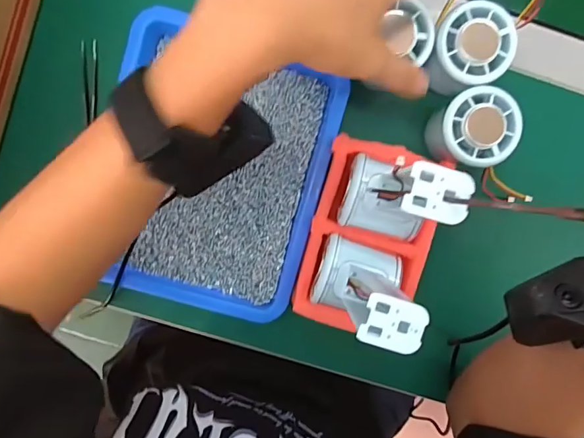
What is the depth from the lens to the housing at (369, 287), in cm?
27.9
